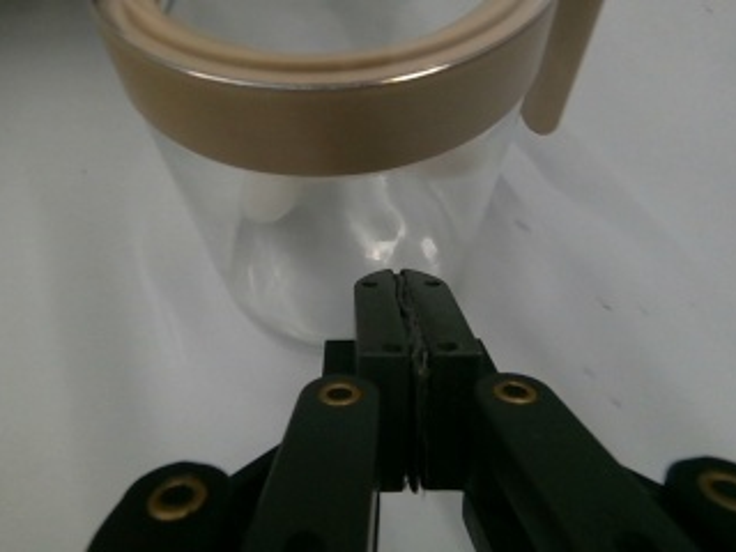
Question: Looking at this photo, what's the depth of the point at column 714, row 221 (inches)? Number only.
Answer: 6.6

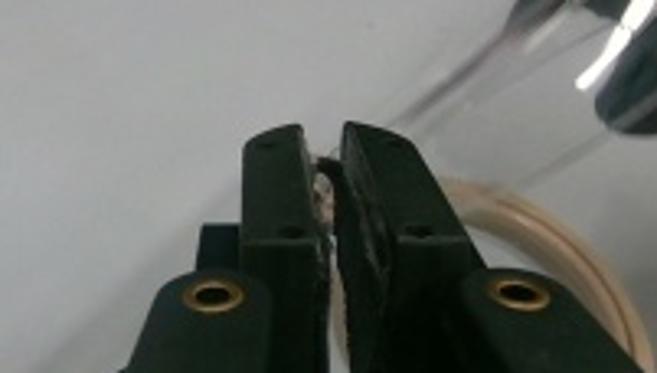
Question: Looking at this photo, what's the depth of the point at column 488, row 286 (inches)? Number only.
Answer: 3.0

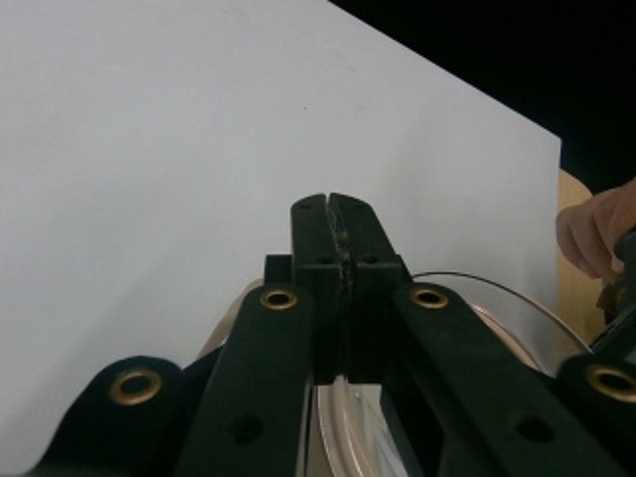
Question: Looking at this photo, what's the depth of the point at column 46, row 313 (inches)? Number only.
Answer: 6.9

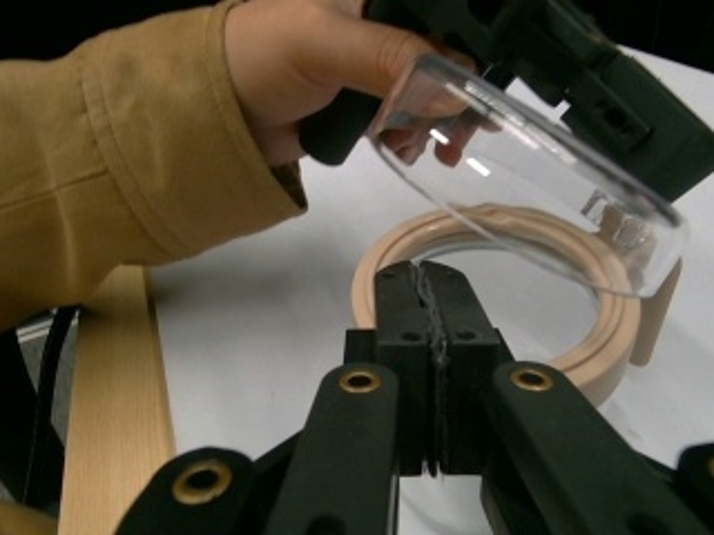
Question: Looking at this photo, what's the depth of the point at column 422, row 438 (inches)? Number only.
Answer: 3.0

